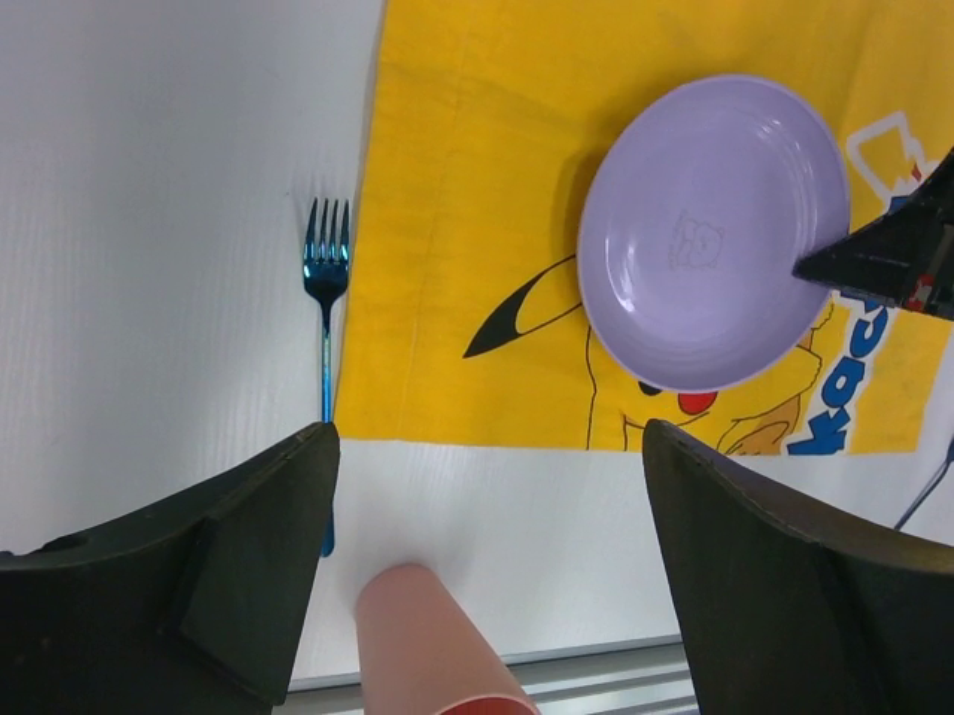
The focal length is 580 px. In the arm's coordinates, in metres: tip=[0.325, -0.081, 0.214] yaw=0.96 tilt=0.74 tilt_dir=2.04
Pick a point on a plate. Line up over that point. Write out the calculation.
Plate: at (720, 186)
Going straight down, the gripper lands at: (350, 318)
Error right in the picture ≈ 0.254 m
Error up in the picture ≈ 0.075 m
Picture right, in the arm's axes = (cos(yaw), sin(yaw)) = (cos(0.96), sin(0.96)) = (0.574, 0.819)
Picture up, in the arm's axes = (-sin(yaw), cos(yaw)) = (-0.819, 0.574)
Move = error right × picture right + error up × picture up = 0.254 × (0.574, 0.819) + 0.075 × (-0.819, 0.574) = (0.084, 0.251) m
Goal = tip + move = (0.325, -0.081) + (0.084, 0.251) = (0.409, 0.170) m
Length of the move = √(0.084² + 0.251²) = 0.265 m
Lined up before the move (within 0.02 m)? 0.265 ≥ 0.02, so no
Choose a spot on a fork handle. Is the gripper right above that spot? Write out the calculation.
Fork handle: at (325, 319)
Going straight down, the gripper lands at: (350, 318)
Error right in the picture ≈ -0.014 m
Error up in the picture ≈ 0.000 m
Picture right, in the arm's axes = (cos(yaw), sin(yaw)) = (cos(0.96), sin(0.96)) = (0.574, 0.819)
Picture up, in the arm's axes = (-sin(yaw), cos(yaw)) = (-0.819, 0.574)
Move = error right × picture right + error up × picture up = -0.014 × (0.574, 0.819) + 0.000 × (-0.819, 0.574) = (-0.008, -0.011) m
Goal = tip + move = (0.325, -0.081) + (-0.008, -0.011) = (0.317, -0.092) m
Length of the move = √((-0.008)² + (-0.011)²) = 0.014 m
Lined up (within 0.02 m)? 0.014 < 0.02, so yes
